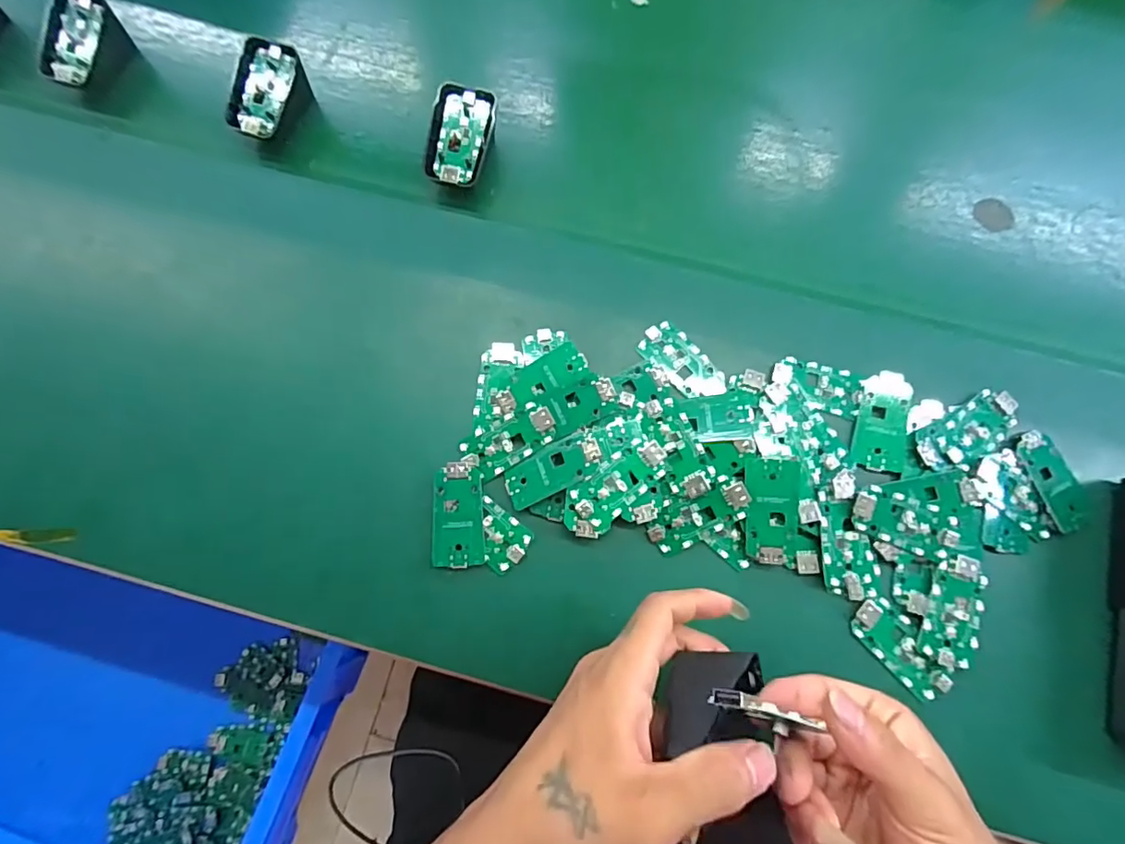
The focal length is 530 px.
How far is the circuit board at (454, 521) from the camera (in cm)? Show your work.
Opposite edges: (459, 461), (459, 569)
Real size ~ 6.8 cm
Size in pixels = 569 - 461 = 108 px
Depth = focal length * real size / size in pixels = 530 * 6.8 / 108 = 33.4 cm
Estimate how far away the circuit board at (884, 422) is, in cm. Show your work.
Opposite edges: (891, 371), (875, 472)
Real size ~ 6.6 cm
Size in pixels = sqrt((891 - 875)**2 + (472 - 371)**2) = 102 px
Depth = focal length * real size / size in pixels = 530 * 6.6 / 102 = 34.3 cm
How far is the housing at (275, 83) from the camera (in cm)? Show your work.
Opposite edges: (285, 43), (260, 140)
Real size ~ 7.6 cm
Size in pixels = sqrt((285 - 260)**2 + (140 - 43)**2) = 100 px
Depth = focal length * real size / size in pixels = 530 * 7.6 / 100 = 40.3 cm
